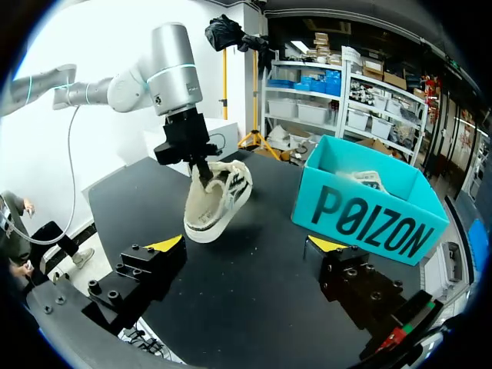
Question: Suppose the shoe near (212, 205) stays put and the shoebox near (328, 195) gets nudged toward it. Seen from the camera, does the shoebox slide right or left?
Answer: Left.

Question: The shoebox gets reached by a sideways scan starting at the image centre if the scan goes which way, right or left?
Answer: Right.

